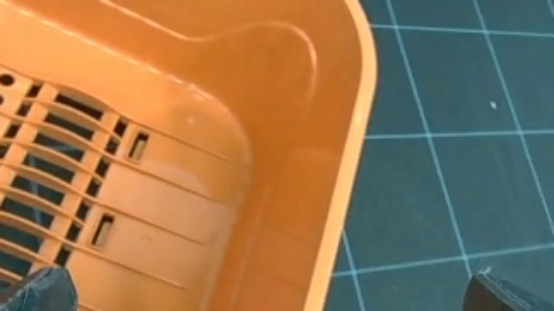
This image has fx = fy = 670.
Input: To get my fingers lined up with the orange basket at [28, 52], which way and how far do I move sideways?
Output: About 160 mm left, I think.
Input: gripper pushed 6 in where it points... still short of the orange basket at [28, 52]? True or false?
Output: True
